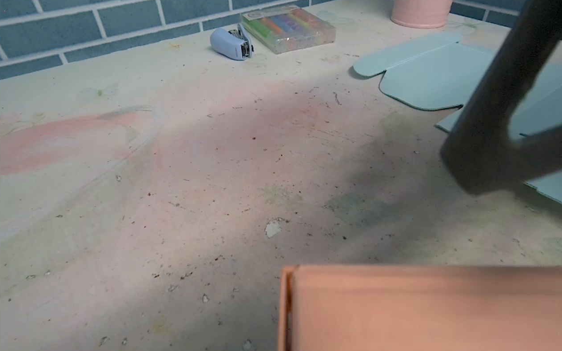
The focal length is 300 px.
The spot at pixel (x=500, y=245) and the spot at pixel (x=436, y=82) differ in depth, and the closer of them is the spot at pixel (x=500, y=245).
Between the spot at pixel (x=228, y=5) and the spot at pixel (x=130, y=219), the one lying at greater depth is the spot at pixel (x=228, y=5).
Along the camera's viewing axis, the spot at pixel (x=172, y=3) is 20 inches out.
